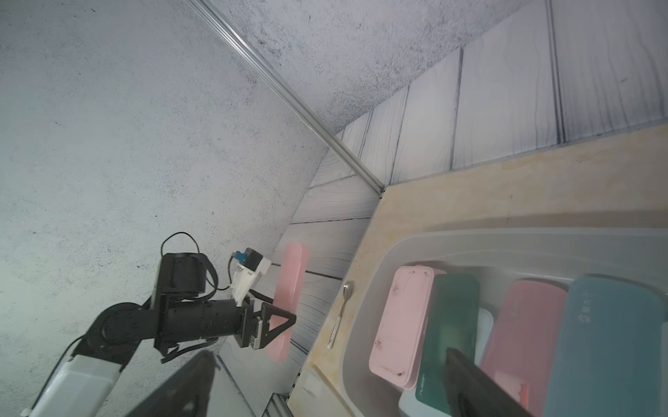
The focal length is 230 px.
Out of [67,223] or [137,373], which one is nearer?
[67,223]

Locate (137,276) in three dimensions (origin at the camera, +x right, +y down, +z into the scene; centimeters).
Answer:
(-43.2, 12.0, 52.3)

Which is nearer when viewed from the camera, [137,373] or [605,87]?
[605,87]

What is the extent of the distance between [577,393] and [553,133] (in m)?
0.396

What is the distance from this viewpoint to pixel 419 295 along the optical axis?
0.423m

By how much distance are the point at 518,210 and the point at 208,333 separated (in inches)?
22.13

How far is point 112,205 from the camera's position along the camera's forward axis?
50.2 centimetres

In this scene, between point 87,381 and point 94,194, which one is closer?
point 87,381

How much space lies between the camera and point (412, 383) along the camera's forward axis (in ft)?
1.211

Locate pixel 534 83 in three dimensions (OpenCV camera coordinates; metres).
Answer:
(0.348, -0.216, 0.397)

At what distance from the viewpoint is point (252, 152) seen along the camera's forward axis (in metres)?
0.669

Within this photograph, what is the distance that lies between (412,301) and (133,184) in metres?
0.634

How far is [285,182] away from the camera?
2.366 feet

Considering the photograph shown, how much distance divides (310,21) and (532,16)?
1.320 ft

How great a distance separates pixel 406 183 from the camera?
2.448 ft

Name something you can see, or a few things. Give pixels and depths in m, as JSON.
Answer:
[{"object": "pink pencil case", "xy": [293, 274], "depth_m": 0.474}]

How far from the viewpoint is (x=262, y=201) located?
68.4 centimetres

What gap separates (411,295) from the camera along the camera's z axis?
0.434 metres
